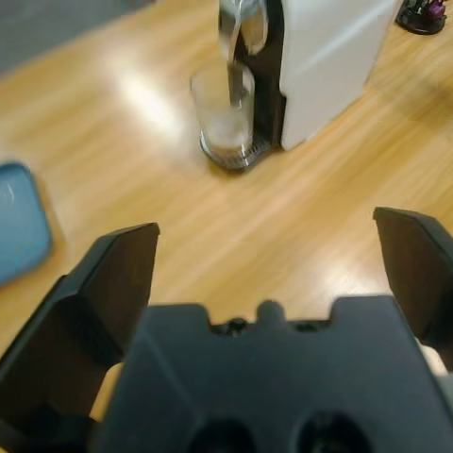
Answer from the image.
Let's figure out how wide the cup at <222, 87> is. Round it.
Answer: 6 cm
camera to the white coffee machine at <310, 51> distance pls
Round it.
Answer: 29 cm
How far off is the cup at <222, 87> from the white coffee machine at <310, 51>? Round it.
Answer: 11 cm
